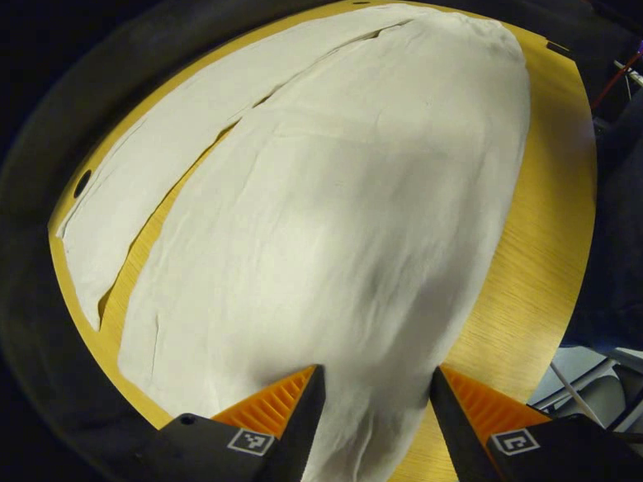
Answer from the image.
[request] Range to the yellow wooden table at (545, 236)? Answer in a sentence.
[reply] From where the picture was taken, the yellow wooden table at (545, 236) is about 13.2 cm away.
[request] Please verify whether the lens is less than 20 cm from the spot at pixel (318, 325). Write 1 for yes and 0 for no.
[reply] 1
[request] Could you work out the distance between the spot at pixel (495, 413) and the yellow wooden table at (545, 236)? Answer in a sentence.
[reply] In the real scene, the spot at pixel (495, 413) and the yellow wooden table at (545, 236) are separated by 13.8 cm, point to point.
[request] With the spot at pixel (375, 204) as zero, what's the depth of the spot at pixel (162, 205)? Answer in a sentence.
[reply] Along the optical axis, the spot at pixel (162, 205) is offset behind the spot at pixel (375, 204) by 5.0 cm.
